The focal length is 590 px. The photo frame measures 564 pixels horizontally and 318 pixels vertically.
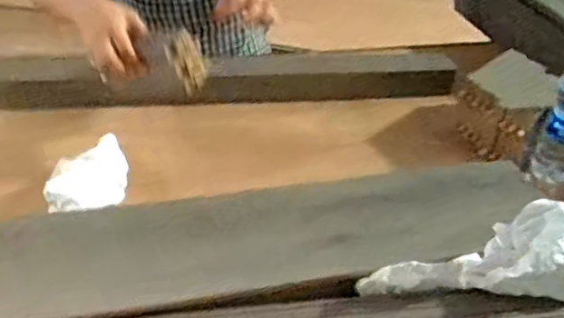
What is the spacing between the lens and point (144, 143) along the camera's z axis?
2.994 feet

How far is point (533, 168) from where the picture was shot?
3.180ft

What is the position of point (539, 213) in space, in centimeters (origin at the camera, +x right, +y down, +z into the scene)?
(29.3, 6.3, 66.0)

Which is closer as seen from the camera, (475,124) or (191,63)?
(191,63)

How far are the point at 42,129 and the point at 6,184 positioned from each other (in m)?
0.115

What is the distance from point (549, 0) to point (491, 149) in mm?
497

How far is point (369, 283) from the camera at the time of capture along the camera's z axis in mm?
667

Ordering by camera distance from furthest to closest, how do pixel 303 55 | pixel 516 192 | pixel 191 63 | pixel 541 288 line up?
pixel 303 55, pixel 191 63, pixel 516 192, pixel 541 288

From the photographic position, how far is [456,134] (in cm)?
96.0

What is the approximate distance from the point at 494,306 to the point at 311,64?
2.497 feet

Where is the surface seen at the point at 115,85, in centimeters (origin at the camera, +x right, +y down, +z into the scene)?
(-25.7, -11.3, 91.2)

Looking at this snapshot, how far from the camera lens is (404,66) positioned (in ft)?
4.126

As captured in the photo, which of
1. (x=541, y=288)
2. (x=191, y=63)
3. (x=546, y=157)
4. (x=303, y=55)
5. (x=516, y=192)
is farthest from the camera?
(x=303, y=55)

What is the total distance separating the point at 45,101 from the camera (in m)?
0.986

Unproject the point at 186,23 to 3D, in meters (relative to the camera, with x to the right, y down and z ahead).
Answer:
(-0.188, -0.267, 1.161)

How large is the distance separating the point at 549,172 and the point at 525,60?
0.225 metres

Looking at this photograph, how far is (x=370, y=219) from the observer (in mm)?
745

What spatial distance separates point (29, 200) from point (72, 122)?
0.532 ft

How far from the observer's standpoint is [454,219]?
725 mm

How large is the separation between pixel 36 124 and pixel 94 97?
11.9 centimetres

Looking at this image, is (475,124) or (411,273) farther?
(475,124)

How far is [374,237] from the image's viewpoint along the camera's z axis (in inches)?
29.56

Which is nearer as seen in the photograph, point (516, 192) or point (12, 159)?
point (516, 192)
